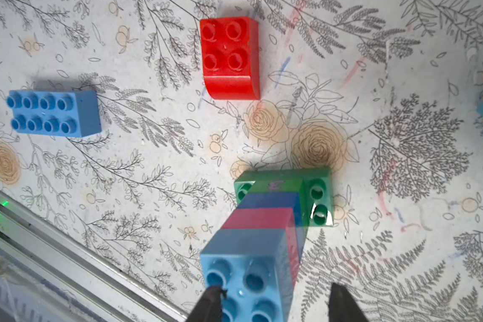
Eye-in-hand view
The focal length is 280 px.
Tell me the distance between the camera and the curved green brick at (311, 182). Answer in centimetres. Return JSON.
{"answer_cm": 17.8}
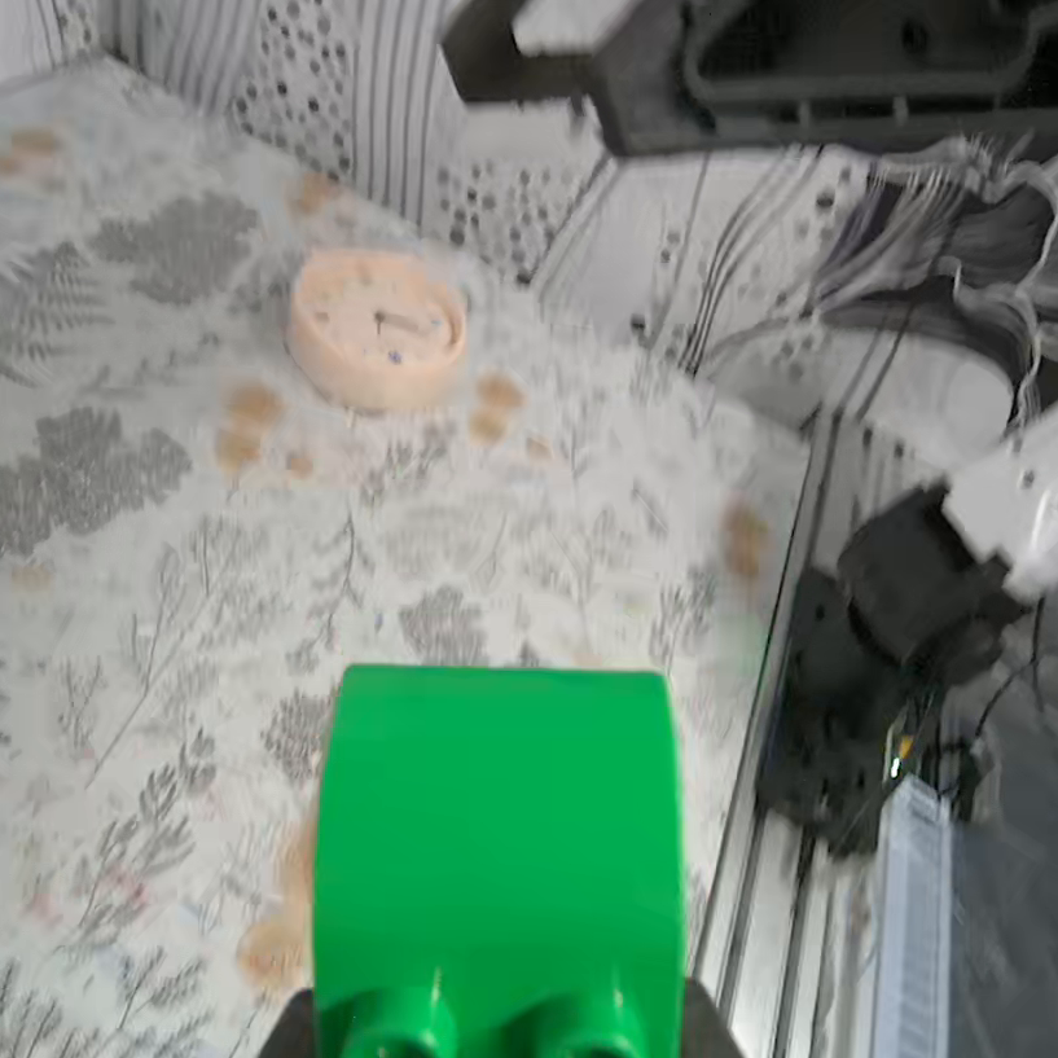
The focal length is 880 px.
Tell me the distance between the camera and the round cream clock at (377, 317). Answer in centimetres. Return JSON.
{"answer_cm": 63.7}
